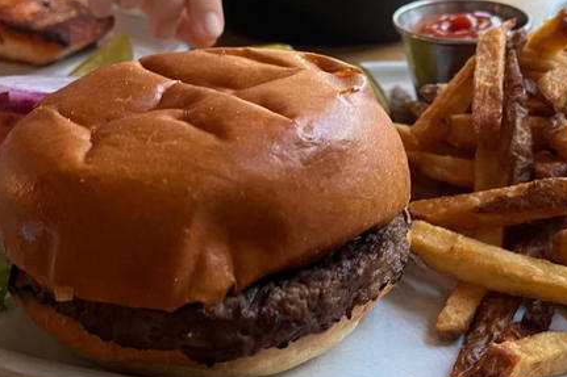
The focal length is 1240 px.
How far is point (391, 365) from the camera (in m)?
0.371
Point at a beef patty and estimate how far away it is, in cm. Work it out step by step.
Pixel: (251, 305)
Opposite edges: (15, 293), (401, 273)
Span in the image = √((401 - 15)² + (293 - 273)²) = 387 px
Real span ≈ 10.9 cm
Distance = focal length · real span / span in the image = 1240 · 10.9 / 387 = 34.9 cm
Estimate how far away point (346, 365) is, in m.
0.370
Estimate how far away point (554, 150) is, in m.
0.432
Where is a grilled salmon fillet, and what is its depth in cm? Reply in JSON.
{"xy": [1, 19], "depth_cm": 56.3}
